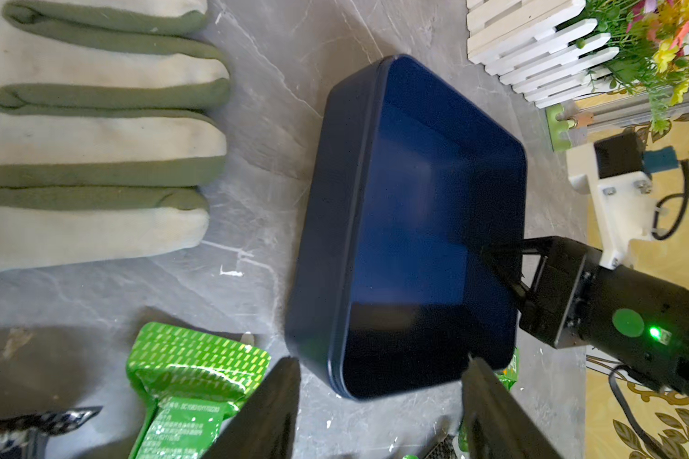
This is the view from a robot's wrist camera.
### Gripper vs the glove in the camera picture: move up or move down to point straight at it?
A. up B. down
A.

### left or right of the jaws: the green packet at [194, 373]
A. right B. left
B.

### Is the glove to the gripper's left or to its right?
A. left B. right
A.

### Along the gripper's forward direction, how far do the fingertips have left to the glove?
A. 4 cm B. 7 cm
B.

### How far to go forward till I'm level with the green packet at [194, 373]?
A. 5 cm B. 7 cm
A.

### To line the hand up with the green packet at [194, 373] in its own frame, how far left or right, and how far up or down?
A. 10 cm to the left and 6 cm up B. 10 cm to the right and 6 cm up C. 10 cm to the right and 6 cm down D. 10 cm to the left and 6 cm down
D.

